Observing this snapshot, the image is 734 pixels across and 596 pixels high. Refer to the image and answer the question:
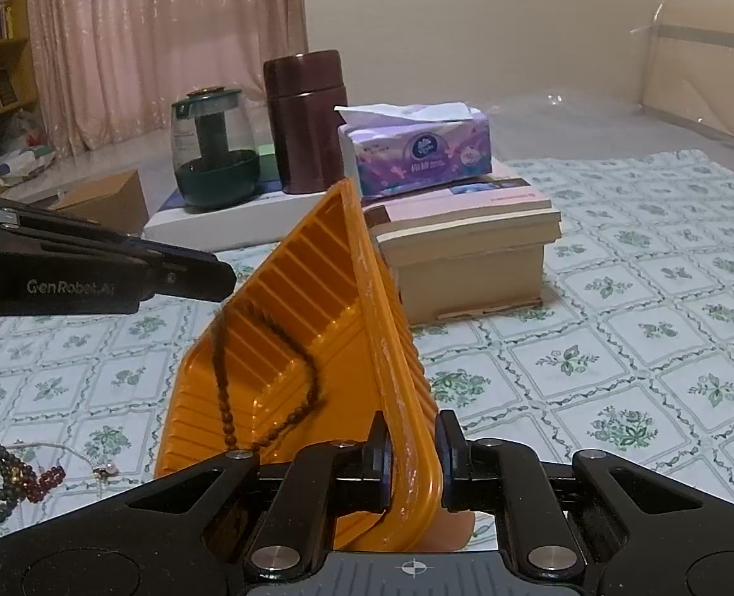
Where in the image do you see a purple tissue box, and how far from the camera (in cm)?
(421, 144), 42.5 cm

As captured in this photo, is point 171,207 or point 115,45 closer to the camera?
point 171,207

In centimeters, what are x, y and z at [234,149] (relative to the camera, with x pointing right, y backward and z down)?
(-19.1, -63.1, -21.0)

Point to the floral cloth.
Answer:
[699, 352]

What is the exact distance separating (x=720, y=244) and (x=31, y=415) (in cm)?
86.0

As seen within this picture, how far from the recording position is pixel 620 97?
4.817ft

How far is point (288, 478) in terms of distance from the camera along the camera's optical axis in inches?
3.13

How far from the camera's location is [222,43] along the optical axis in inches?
74.65

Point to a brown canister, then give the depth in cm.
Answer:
[307,119], 60.3 cm

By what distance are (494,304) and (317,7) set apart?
4.065 ft

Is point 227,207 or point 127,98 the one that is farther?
point 127,98

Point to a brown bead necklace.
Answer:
(222, 377)

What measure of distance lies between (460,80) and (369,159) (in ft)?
3.87

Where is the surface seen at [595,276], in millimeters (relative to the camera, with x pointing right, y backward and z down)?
(247, -471, -24)

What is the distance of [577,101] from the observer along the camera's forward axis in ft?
4.52

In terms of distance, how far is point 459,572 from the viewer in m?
0.05

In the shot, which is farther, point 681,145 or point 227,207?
point 681,145

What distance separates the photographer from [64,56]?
67.98 inches

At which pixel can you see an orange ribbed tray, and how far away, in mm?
[314,276], 335 mm

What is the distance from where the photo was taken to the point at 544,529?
0.06 meters

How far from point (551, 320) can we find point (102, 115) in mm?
2262

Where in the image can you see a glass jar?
(216, 150)

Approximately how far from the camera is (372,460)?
0.302 ft
